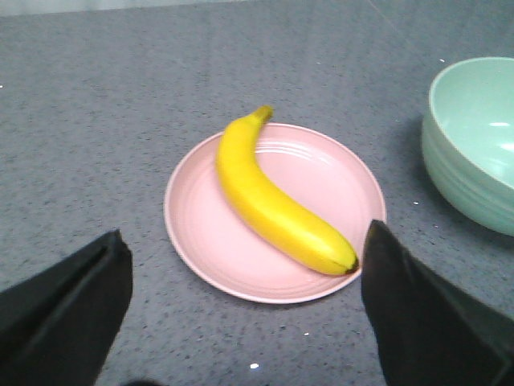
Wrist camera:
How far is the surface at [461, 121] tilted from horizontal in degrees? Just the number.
53
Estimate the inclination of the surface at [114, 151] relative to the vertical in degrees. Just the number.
90
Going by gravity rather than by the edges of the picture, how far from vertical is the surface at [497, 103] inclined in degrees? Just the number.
20
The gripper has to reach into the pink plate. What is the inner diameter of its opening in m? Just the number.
0.189
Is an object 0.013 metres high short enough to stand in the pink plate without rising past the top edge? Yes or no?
Yes
